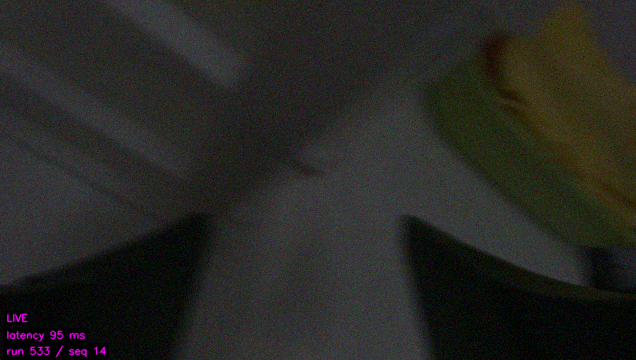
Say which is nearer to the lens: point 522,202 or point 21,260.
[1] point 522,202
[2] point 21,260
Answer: [2] point 21,260
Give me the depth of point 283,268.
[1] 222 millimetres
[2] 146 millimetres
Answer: [1] 222 millimetres
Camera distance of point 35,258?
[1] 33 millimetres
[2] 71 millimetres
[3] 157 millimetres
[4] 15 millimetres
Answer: [3] 157 millimetres
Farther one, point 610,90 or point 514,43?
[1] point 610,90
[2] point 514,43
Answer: [1] point 610,90
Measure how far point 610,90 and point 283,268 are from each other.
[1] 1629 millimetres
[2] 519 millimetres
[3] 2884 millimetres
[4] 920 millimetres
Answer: [2] 519 millimetres
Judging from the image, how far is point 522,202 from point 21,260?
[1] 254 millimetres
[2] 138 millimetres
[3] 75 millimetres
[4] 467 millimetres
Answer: [4] 467 millimetres
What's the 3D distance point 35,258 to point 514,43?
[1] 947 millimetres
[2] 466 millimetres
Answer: [2] 466 millimetres
